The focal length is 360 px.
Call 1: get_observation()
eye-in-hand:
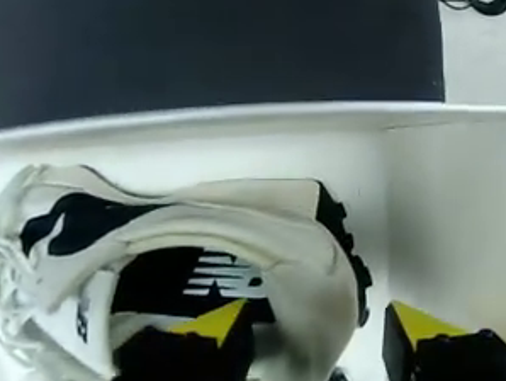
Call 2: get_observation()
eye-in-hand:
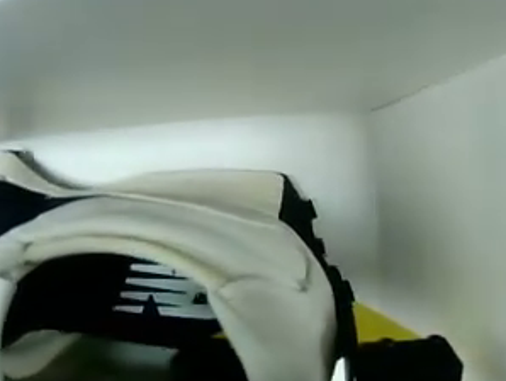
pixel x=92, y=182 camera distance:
0.18 m.
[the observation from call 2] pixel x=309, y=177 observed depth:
0.16 m.
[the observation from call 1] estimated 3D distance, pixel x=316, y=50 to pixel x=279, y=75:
0.03 m.
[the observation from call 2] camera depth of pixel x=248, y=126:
0.17 m.
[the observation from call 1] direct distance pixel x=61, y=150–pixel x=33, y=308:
0.12 m.
